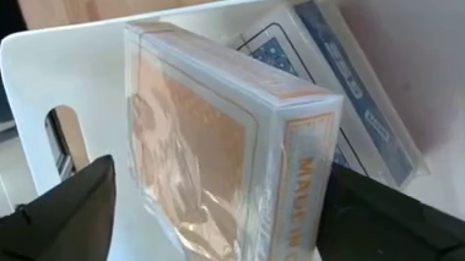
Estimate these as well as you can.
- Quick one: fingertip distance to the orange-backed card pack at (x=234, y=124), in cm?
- Distance is 2.5 cm.
